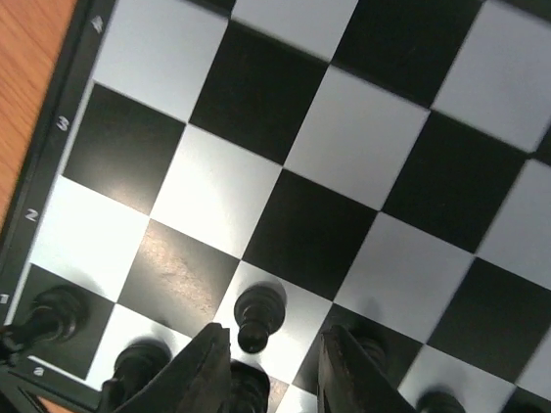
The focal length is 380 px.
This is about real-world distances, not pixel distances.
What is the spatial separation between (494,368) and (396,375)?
0.099 ft

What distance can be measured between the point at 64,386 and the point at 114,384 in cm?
4.1

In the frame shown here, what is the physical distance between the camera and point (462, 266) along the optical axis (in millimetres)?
115

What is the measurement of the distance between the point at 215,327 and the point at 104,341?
6.1 centimetres

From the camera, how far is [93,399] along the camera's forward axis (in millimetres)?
131

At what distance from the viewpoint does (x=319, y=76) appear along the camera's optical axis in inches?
4.34

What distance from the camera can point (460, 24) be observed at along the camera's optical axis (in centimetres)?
10.6

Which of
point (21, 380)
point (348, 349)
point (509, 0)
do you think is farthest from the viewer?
point (21, 380)

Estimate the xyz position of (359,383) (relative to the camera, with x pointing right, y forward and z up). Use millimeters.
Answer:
(14, 65, -30)

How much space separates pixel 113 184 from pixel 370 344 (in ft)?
0.309

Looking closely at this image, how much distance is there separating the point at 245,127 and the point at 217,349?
0.206 feet

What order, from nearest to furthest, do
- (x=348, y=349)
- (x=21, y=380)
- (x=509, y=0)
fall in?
(x=348, y=349), (x=509, y=0), (x=21, y=380)

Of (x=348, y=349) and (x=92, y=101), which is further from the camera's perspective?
(x=92, y=101)

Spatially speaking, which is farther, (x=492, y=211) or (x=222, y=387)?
(x=492, y=211)

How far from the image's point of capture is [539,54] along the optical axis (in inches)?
4.14

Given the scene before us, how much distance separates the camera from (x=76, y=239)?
12.3 cm

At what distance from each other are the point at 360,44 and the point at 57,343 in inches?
5.16

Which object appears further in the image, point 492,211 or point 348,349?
point 492,211

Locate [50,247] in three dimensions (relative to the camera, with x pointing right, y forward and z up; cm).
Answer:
(-7.4, 12.4, -1.3)

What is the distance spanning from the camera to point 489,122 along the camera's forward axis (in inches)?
4.27

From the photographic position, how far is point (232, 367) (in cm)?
12.5

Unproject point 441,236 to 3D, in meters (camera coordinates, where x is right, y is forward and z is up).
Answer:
(0.050, 0.114, -0.009)

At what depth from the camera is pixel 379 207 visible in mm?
114
